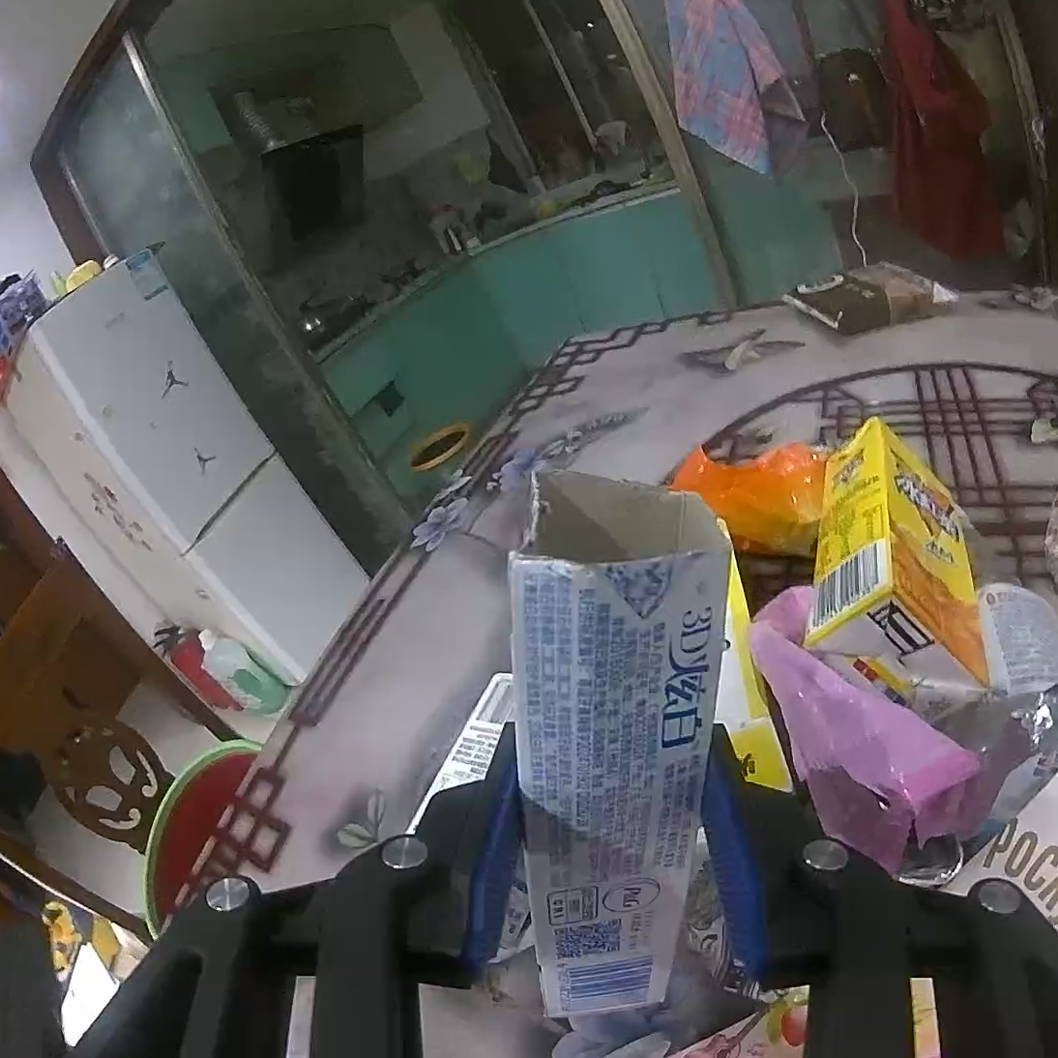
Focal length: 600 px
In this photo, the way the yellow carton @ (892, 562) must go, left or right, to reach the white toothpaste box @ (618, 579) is left.
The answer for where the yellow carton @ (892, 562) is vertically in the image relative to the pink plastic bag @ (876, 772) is up.
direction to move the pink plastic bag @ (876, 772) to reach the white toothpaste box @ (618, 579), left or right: left
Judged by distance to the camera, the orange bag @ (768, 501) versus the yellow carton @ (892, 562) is farther.
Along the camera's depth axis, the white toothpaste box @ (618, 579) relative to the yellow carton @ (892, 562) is closer.
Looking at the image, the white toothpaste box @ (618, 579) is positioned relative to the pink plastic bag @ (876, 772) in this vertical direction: up.
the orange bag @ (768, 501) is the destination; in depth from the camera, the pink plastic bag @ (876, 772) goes farther
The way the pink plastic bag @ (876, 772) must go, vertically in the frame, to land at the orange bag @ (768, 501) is up.
